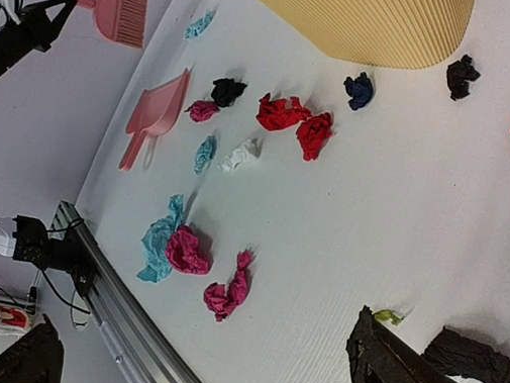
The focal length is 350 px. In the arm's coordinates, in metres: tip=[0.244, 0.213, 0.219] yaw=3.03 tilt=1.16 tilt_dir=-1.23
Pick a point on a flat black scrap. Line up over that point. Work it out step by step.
Flat black scrap: pixel (471, 357)
Where the gripper would land: (404, 325)
Offset right in the picture ≈ 0.052 m
Offset up in the picture ≈ -0.036 m
Picture right, in the arm's axes = (cos(yaw), sin(yaw)) = (cos(3.03), sin(3.03)) = (-0.994, 0.111)
Picture up, in the arm's axes = (-sin(yaw), cos(yaw)) = (-0.111, -0.994)
Move = offset right × picture right + offset up × picture up = 0.052 × (-0.994, 0.111) + (-0.036) × (-0.111, -0.994) = (-0.048, 0.042) m
Target = tip + move = (0.244, 0.213) + (-0.048, 0.042) = (0.196, 0.255) m
Length of the move = √((-0.048)² + 0.042²) = 0.064 m
Lined up before the move (within 0.02 m)? 0.064 ≥ 0.02, so no
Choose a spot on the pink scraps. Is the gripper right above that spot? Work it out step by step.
Pink scraps: pixel (228, 291)
Where the gripper would land: (404, 325)
Offset right in the picture ≈ -0.188 m
Offset up in the picture ≈ 0.063 m
Picture right, in the arm's axes = (cos(yaw), sin(yaw)) = (cos(3.03), sin(3.03)) = (-0.994, 0.111)
Picture up, in the arm's axes = (-sin(yaw), cos(yaw)) = (-0.111, -0.994)
Move = offset right × picture right + offset up × picture up = -0.188 × (-0.994, 0.111) + 0.063 × (-0.111, -0.994) = (0.180, -0.083) m
Target = tip + move = (0.244, 0.213) + (0.180, -0.083) = (0.424, 0.130) m
Length of the move = √(0.180² + (-0.083)²) = 0.198 m
Lined up (within 0.02 m)? 0.198 ≥ 0.02, so no
